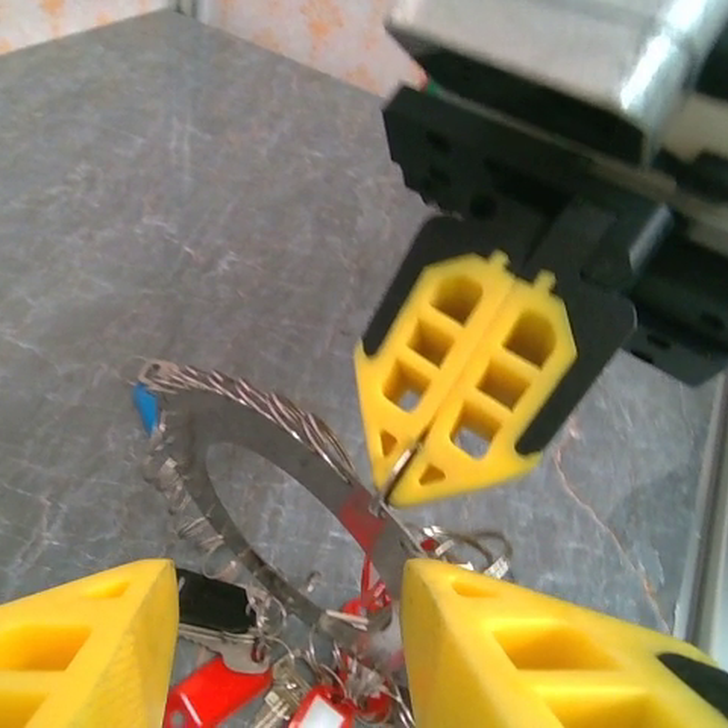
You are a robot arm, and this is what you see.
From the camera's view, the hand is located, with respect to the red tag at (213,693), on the right.
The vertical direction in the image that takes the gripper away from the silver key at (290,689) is up.
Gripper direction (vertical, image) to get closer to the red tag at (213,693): down.
